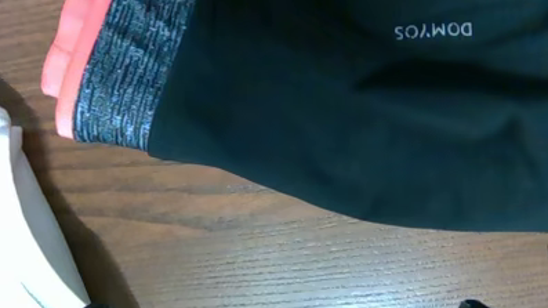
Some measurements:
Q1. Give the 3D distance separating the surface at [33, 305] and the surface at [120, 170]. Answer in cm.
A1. 7.8 cm

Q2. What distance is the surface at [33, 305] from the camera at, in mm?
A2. 214 mm

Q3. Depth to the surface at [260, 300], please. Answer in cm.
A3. 24.3 cm

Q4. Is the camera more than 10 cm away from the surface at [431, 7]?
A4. yes

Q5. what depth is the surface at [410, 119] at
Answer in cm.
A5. 23.1 cm

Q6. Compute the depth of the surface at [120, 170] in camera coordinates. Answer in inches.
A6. 9.8 in

